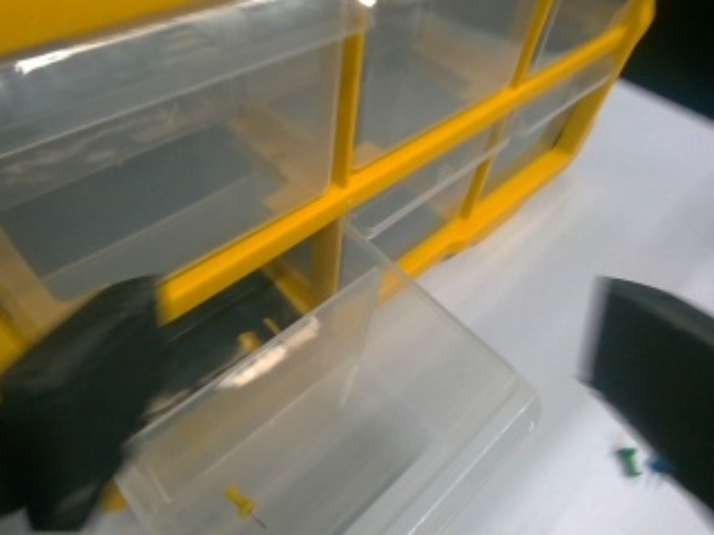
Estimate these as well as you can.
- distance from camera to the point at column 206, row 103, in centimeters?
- 12.6 cm
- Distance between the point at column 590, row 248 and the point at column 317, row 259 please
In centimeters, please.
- 22.4 cm
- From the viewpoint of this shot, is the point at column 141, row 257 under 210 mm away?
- yep
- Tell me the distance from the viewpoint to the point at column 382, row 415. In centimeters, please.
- 26.1 cm
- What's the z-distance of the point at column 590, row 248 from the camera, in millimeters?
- 356 mm
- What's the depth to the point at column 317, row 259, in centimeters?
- 23.1 cm
